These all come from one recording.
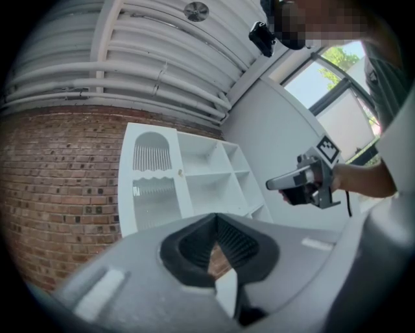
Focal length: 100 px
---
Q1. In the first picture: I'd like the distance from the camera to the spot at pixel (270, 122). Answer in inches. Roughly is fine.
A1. 40

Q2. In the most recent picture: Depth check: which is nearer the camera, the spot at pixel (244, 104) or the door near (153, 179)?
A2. door near (153, 179)

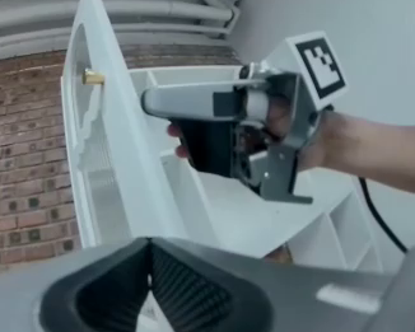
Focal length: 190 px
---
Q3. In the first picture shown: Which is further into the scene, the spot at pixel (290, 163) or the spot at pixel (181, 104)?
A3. spot at pixel (181, 104)

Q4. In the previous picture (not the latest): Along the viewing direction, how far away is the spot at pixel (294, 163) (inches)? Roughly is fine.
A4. 32

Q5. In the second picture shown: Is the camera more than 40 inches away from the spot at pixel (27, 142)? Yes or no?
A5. no

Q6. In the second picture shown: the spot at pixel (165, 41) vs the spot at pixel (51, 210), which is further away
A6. spot at pixel (165, 41)

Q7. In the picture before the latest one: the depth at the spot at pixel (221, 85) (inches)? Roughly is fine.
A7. 49

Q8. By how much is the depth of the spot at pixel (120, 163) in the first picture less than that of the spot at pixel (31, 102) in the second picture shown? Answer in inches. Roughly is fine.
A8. 11

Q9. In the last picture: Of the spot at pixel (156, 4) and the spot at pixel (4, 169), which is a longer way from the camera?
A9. spot at pixel (156, 4)

